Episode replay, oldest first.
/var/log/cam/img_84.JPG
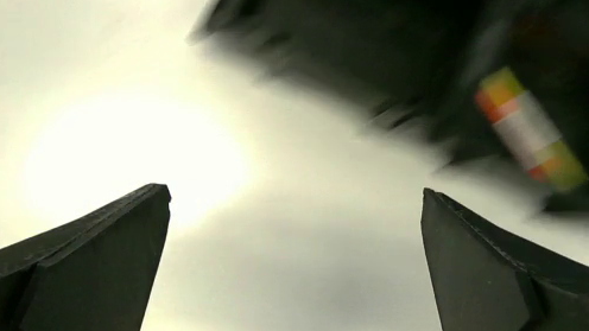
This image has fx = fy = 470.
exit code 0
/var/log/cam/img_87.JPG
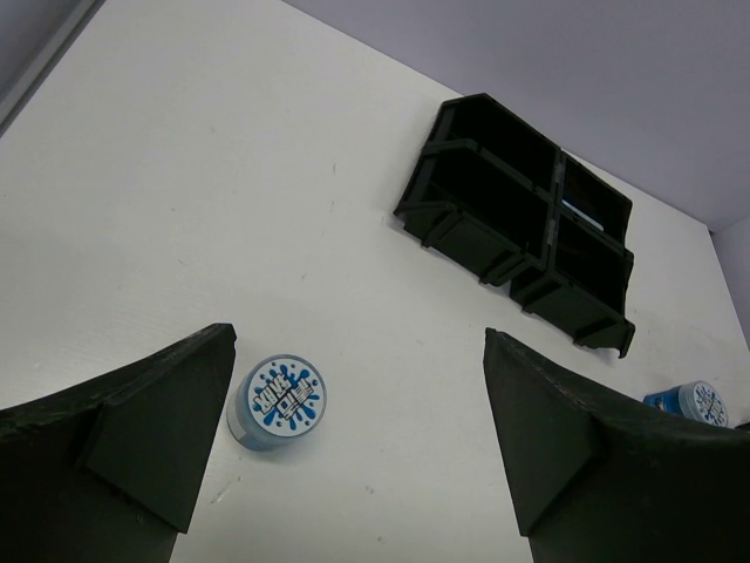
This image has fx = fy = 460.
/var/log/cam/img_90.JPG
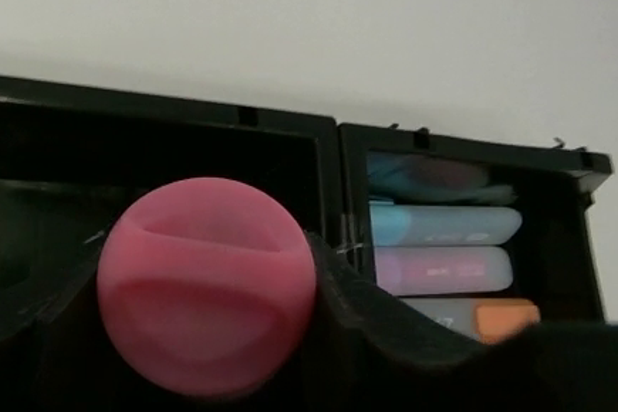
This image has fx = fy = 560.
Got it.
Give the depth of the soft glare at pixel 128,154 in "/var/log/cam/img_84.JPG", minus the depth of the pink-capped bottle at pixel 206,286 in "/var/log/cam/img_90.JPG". 22.9 cm
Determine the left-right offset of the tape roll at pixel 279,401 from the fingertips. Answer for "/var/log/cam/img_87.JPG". 6.5 cm left
